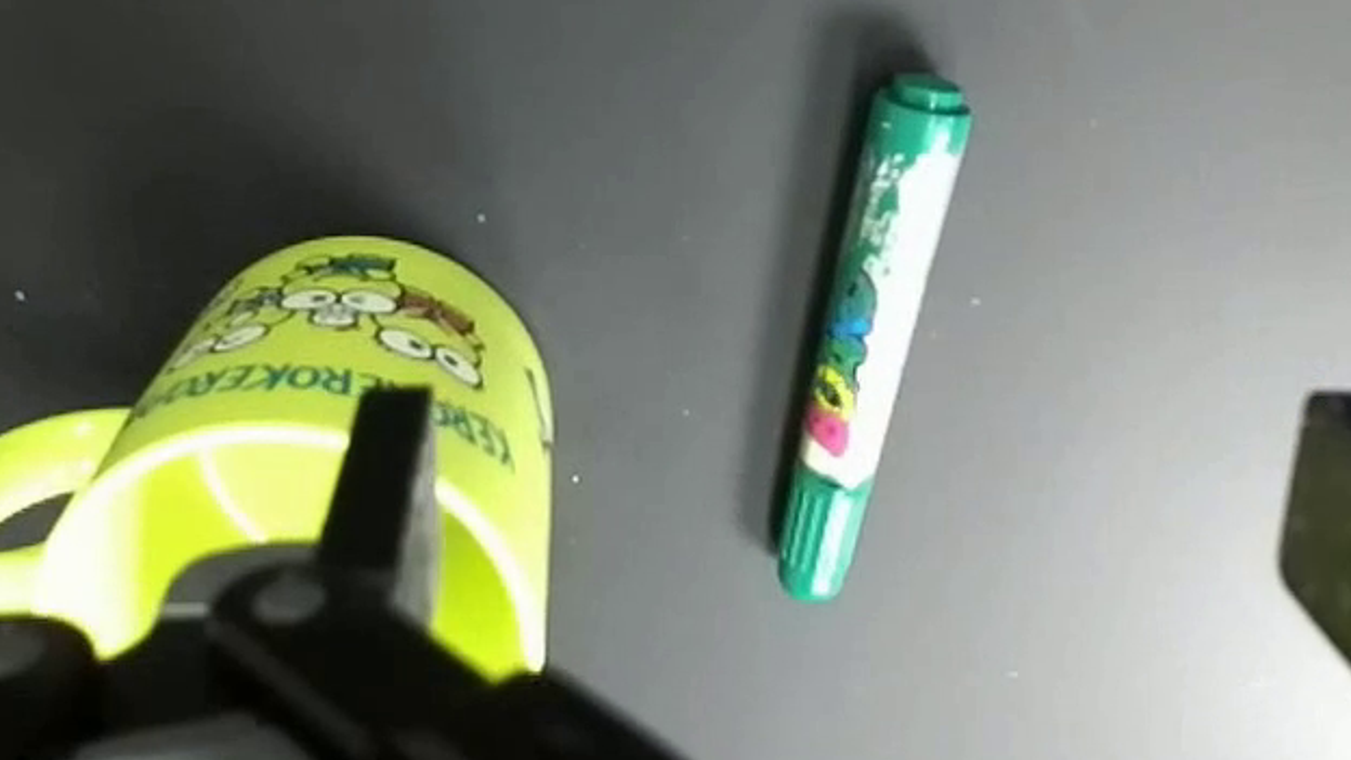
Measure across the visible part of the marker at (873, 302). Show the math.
Actual size ≈ 11.9 cm
Edge pixels: (800, 599), (931, 74)
Size in the image = √((931 − 800)² + (599 − 74)²) = 541 px
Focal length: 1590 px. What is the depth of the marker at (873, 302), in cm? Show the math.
Depth = focal length × actual size ÷ size in the image = 1590 × 11.9 ÷ 541 = 35.0 cm
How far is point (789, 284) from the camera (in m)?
0.34
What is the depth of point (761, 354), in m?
0.35
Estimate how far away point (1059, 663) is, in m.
0.37
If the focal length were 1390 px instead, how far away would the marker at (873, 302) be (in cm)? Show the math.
Depth = focal length × actual size ÷ size in the image = 1390 × 11.9 ÷ 541 = 30.6 cm
